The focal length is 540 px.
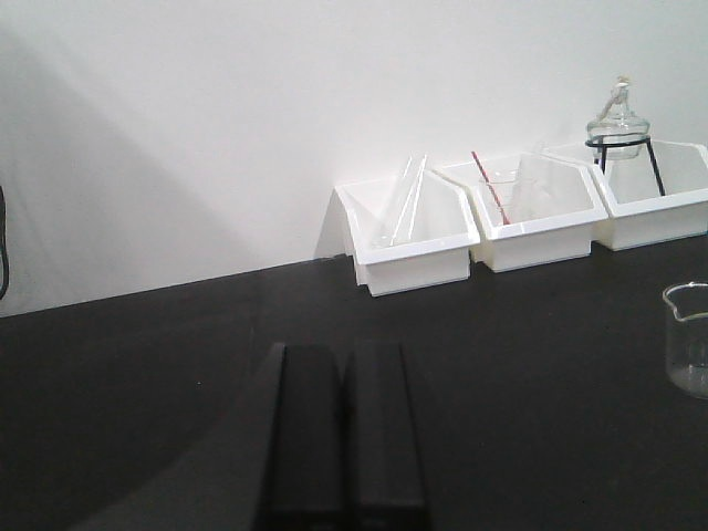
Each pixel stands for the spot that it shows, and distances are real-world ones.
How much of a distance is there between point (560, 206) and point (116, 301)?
0.66 m

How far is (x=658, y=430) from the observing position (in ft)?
1.24

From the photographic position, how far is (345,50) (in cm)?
80.7

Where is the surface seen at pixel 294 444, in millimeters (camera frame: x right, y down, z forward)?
(-7, 32, 85)

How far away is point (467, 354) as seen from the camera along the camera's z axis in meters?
0.52

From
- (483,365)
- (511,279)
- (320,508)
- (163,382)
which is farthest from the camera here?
(511,279)

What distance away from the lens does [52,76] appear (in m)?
0.77

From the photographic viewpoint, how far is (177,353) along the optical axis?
2.028ft

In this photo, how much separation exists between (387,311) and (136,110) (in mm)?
470

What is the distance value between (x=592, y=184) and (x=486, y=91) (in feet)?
0.80

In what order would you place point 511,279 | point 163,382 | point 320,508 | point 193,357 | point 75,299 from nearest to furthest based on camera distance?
point 320,508, point 163,382, point 193,357, point 511,279, point 75,299

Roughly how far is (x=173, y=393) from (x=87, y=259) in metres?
0.39

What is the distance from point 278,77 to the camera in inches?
31.73

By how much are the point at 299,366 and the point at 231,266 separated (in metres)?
0.78

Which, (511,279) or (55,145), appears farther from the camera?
(55,145)

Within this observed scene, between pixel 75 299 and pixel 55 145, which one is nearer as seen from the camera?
pixel 55 145

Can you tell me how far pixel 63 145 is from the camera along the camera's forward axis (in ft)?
2.60

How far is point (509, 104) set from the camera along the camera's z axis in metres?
0.86

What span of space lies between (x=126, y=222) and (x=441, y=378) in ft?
1.84

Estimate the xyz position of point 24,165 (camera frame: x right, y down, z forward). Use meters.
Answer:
(-0.457, -0.108, 0.794)

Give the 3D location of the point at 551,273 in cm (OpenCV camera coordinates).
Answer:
(25.5, 4.1, 66.8)

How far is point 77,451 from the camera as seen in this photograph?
465 mm
